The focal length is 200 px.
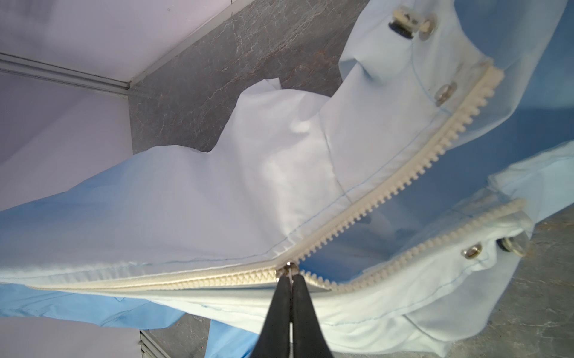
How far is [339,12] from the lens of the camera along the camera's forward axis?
0.749 ft

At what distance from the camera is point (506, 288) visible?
168 millimetres

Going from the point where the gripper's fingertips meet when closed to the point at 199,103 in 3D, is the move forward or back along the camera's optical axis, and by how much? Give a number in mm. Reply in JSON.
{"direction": "forward", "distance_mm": 297}

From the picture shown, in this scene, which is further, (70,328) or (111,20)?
(70,328)

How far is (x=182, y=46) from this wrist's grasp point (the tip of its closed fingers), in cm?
48.6

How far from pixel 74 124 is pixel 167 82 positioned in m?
0.329

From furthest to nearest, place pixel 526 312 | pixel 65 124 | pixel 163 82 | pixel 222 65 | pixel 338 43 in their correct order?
pixel 65 124
pixel 163 82
pixel 222 65
pixel 338 43
pixel 526 312

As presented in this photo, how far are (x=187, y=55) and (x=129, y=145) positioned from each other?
418 millimetres

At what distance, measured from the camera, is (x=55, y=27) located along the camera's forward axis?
381 millimetres

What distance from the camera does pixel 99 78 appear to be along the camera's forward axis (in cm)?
56.7

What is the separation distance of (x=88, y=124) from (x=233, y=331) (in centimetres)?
65.5

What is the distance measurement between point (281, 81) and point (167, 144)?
34.0cm

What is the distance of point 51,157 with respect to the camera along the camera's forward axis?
0.513 m

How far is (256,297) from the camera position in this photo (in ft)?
0.370

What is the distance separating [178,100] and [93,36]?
0.200 m

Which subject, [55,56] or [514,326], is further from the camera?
[55,56]

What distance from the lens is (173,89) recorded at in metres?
0.442

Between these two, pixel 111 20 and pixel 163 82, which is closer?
pixel 111 20

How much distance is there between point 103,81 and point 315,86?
0.671m

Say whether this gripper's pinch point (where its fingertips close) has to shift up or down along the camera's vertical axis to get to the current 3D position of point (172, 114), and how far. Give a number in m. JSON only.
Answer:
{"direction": "up", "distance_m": 0.173}

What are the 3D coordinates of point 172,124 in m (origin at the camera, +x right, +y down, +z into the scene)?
(-0.268, -0.102, 0.456)

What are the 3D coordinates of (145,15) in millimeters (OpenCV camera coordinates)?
(-260, -265, 360)

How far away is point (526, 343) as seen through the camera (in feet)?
0.534

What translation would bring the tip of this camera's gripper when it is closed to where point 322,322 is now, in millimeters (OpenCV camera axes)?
(24, 48, 46)

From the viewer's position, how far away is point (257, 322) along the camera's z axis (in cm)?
6.7

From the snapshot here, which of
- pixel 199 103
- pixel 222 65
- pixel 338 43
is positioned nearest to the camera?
pixel 338 43

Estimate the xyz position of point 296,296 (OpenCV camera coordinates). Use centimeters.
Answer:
(0.3, 4.6, 7.8)
